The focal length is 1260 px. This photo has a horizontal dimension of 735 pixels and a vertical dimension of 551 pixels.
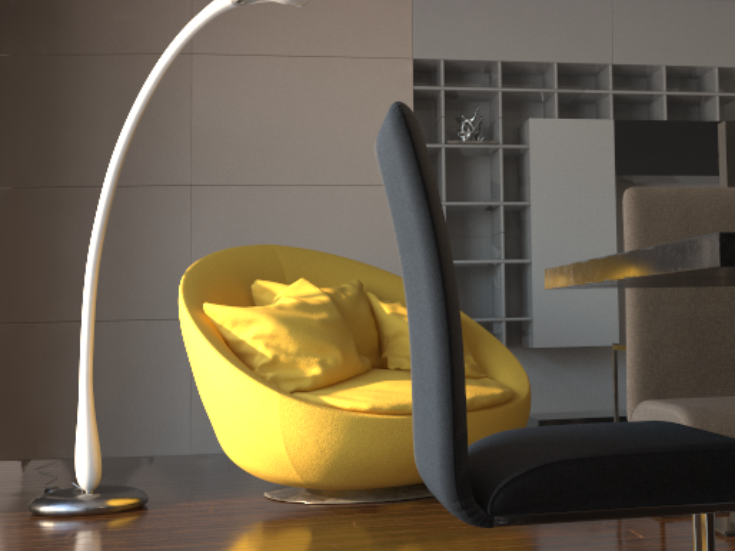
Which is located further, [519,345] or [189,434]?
[519,345]

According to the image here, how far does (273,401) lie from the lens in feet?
14.8

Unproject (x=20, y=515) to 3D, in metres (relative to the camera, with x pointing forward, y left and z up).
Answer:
(4.88, 1.21, -0.85)

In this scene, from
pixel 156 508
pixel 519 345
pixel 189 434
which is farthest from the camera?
pixel 519 345

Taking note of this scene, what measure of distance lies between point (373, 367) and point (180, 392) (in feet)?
5.82

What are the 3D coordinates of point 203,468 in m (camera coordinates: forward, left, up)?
(6.16, 0.74, -0.89)

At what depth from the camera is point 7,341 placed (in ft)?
22.8

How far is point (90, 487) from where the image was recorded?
16.3 ft

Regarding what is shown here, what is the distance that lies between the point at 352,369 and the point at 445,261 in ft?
10.7

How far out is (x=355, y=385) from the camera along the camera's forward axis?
4830 millimetres

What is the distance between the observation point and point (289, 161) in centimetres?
690

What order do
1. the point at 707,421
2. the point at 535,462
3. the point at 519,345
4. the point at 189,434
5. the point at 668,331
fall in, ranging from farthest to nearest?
1. the point at 519,345
2. the point at 189,434
3. the point at 668,331
4. the point at 707,421
5. the point at 535,462

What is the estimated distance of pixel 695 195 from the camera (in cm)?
284

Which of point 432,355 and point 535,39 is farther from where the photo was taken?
point 535,39

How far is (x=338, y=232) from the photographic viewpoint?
6.90 m

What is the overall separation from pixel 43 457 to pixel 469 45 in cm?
309

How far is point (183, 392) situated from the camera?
6830mm

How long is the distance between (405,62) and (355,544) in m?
3.64

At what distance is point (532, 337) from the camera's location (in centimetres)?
695

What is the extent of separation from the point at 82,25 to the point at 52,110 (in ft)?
1.56

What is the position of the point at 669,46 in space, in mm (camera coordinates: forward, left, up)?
(7033, -1721, 1317)

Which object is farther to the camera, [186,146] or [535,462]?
[186,146]

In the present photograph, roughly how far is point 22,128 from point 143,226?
2.66ft
